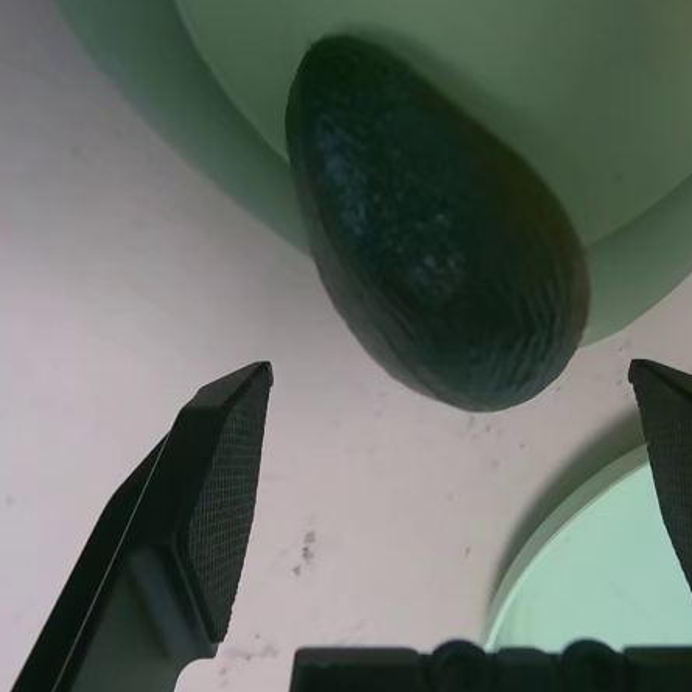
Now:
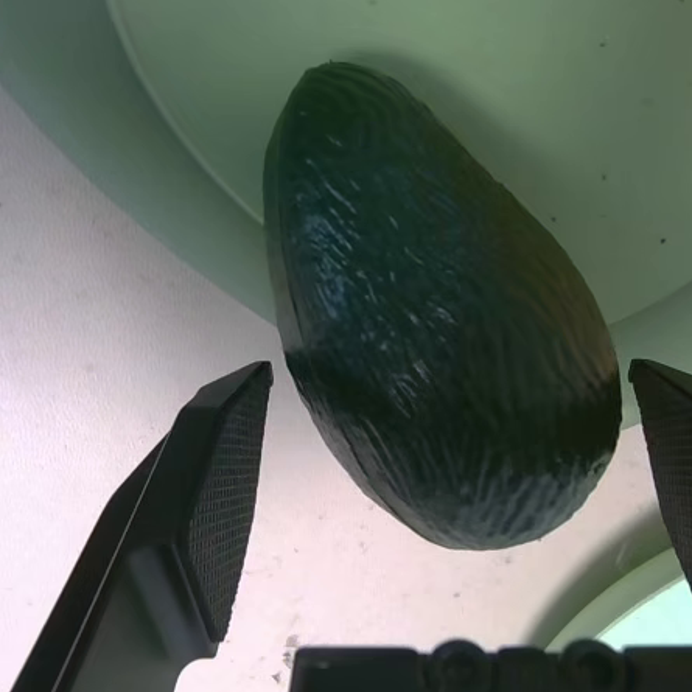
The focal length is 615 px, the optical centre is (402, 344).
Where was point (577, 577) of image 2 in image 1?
[555, 479]
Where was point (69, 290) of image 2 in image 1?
[125, 223]
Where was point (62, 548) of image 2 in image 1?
[115, 452]
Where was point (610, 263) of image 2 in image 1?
[575, 198]
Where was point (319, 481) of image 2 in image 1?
[334, 391]
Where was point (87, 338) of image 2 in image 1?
[140, 265]
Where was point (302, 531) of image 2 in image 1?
[319, 436]
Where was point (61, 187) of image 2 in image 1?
[120, 134]
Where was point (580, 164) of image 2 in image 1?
[549, 113]
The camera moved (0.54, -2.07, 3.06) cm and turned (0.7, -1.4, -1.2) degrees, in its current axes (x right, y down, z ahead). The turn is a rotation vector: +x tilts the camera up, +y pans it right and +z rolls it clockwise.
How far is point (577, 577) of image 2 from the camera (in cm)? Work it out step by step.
Same point in image 1: (555, 479)
Lens distortion: small
Corrected for the turn = (555, 479) rotated by (-0.7, 1.4, 1.2) degrees = (569, 491)
Shift in y = 491 - 577 = -86 px
Pixels from centre = 491 - 344 = 147 px
Depth = (focal length · move down - pixels from centre · move ahead) / shift = (615 · (-2.07) - 147 · 3.06) / (-86) = (-1273.05 - 449.82) / (-86) = -1722.87 / (-86) = 20.0 cm
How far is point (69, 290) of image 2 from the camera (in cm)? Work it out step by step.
Same point in image 1: (125, 223)
Lens distortion: small
Corrected for the turn = (125, 223) rotated by (-0.7, 1.4, 1.2) degrees = (146, 226)
Shift in x = 146 - 69 = 77 px
Pixels from centre = 146 - 402 = -256 px
Depth = (focal length · move right - pixels from centre · move ahead) / shift = (615 · 0.54 - (-256) · 3.06) / 77 = (332.1 - (-783.36)) / 77 = 1115.46 / 77 = 14.5 cm
